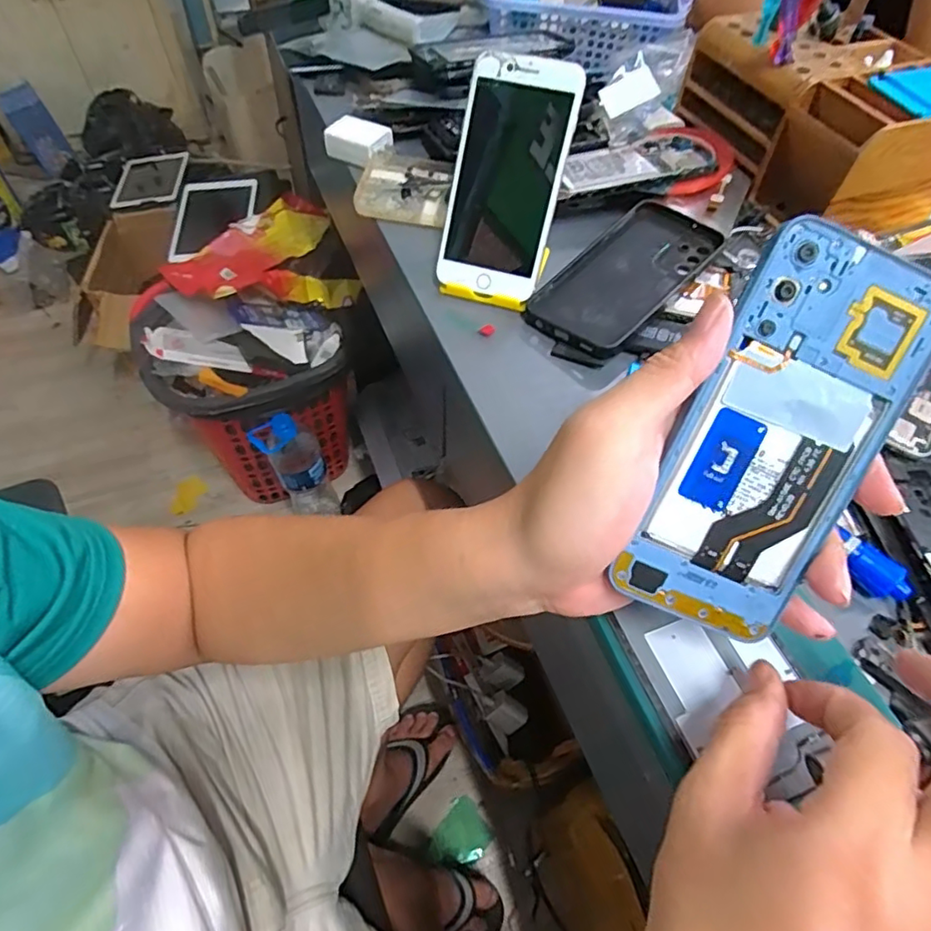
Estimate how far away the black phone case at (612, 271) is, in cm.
43.4
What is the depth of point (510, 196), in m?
0.41
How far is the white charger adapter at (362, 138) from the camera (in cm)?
53.6
